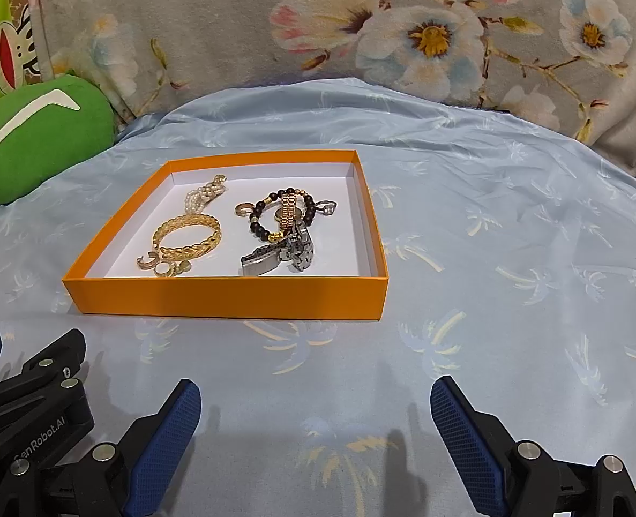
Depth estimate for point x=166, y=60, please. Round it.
Depth: 49 centimeters.
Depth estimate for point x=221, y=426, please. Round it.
Depth: 13 centimeters.
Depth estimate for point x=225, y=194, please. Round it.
Depth: 32 centimeters.
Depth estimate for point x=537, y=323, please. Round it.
Depth: 18 centimeters.
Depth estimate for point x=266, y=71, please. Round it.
Depth: 52 centimeters.
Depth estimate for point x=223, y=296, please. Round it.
Depth: 18 centimeters.
